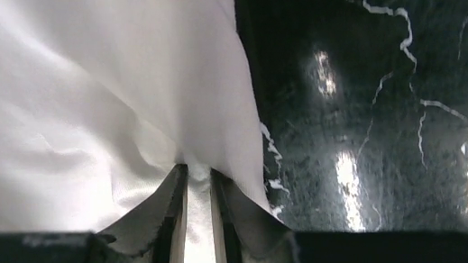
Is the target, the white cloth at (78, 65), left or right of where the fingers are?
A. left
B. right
A
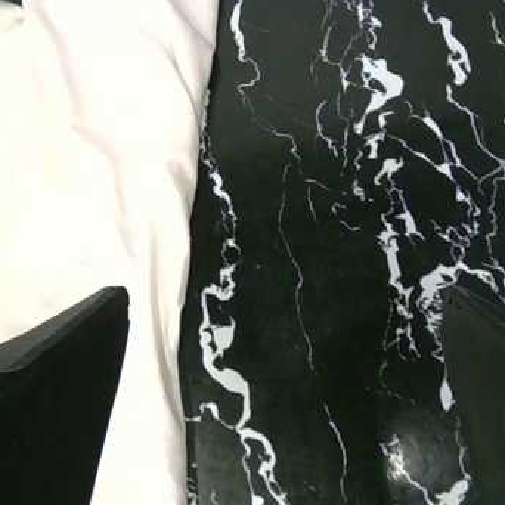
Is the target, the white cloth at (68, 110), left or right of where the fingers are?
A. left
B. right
A
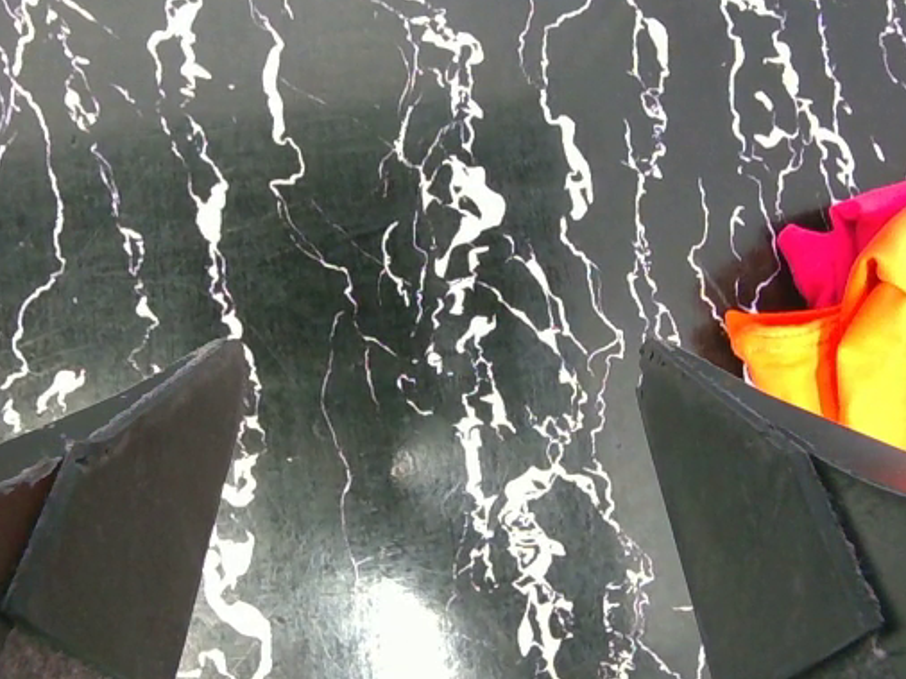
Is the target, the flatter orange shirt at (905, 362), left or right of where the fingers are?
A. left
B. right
B
